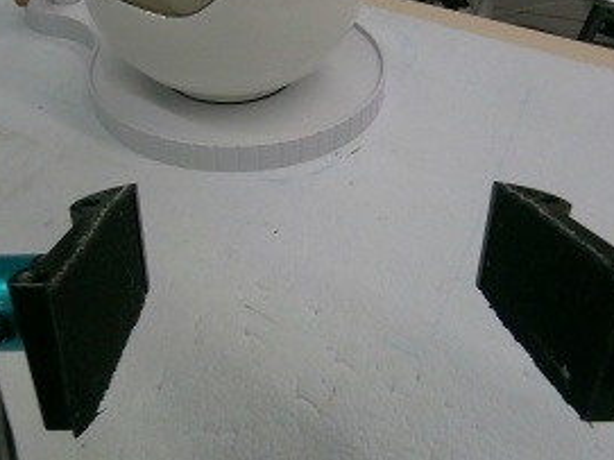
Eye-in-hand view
Depth reading at point (105, 109)?
Point (105, 109) is at a depth of 243 millimetres.
If I'm looking through this camera, how far away is the bowl located at (232, 39)?
The estimated depth of the bowl located at (232, 39) from the camera is 197 millimetres.
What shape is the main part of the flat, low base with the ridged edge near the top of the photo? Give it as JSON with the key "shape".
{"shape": "round"}
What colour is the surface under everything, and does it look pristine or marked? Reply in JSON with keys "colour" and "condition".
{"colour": "white", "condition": "marked"}
Point (556, 209) is how far from the camera?
Point (556, 209) has a depth from the camera of 96 millimetres.
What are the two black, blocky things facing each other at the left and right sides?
Gripper fingers
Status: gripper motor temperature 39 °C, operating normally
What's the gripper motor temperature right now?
39 °C
